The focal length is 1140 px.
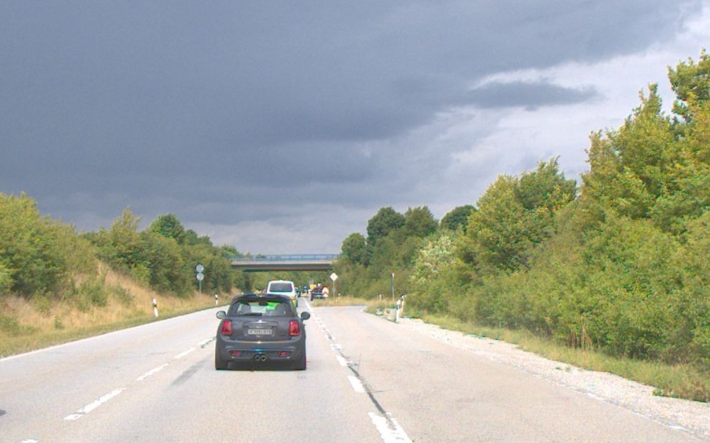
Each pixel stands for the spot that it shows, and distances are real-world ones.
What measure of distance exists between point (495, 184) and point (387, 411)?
163 ft

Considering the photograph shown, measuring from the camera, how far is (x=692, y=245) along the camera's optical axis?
2789cm

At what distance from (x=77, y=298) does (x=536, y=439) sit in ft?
160

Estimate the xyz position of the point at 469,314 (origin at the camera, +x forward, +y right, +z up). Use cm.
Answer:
(5336, 538, -421)

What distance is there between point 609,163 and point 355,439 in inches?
1149

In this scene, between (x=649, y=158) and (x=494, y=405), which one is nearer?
(x=494, y=405)

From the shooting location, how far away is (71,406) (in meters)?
15.1

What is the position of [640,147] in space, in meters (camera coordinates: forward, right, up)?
(37.38, 9.41, 2.34)

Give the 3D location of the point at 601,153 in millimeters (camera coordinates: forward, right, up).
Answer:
(45413, 9862, 2595)

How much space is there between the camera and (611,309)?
29.1m

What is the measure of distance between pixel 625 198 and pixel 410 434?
28174 millimetres

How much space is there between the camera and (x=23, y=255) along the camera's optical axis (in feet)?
157

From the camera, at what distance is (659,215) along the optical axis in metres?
32.2

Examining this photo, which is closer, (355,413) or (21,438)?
(21,438)

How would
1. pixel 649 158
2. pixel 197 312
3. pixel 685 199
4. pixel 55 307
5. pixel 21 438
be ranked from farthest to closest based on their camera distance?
pixel 197 312, pixel 55 307, pixel 649 158, pixel 685 199, pixel 21 438

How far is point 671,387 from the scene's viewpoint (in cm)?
1893

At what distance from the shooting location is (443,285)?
67599 millimetres

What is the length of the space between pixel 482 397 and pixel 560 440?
4926 millimetres

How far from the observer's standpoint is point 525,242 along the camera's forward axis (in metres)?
53.6

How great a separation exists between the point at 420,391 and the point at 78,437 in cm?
691

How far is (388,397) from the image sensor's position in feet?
54.5

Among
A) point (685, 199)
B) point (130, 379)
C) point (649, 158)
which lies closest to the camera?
point (130, 379)

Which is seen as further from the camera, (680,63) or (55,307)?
(55,307)
